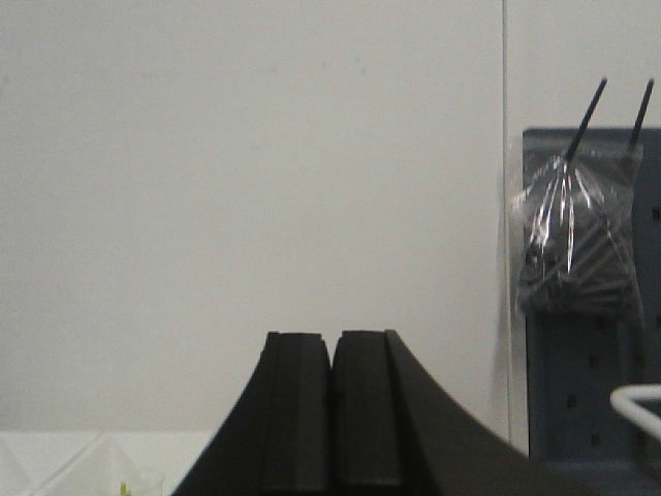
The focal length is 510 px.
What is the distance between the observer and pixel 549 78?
2.749ft

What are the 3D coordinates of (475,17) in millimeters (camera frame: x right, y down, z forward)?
(233, -354, 839)

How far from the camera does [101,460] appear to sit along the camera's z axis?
69.7cm

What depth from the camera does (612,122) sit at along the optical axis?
833 mm

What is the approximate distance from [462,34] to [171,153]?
1.670 ft

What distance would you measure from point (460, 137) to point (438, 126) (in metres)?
0.04

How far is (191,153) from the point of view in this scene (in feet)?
2.70

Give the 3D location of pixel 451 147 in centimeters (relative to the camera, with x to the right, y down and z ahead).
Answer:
(19.3, -14.0, 83.1)

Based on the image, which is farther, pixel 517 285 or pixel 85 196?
pixel 85 196

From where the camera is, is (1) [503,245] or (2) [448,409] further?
(1) [503,245]

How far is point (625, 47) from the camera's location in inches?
33.18

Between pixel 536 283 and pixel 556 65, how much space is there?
37.0cm

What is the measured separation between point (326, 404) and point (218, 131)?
2.578 ft

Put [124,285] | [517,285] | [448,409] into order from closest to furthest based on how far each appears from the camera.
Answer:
1. [448,409]
2. [517,285]
3. [124,285]

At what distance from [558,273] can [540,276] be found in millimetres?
24

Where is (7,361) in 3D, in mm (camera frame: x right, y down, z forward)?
(-510, 201, 804)

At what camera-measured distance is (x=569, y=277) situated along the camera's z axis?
0.72 m

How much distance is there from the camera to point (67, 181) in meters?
0.82

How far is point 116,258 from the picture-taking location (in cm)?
81.4

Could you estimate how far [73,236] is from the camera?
2.672 feet

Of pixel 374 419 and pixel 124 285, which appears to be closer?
pixel 374 419

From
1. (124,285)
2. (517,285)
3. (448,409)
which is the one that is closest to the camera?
(448,409)

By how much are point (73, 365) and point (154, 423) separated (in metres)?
0.16
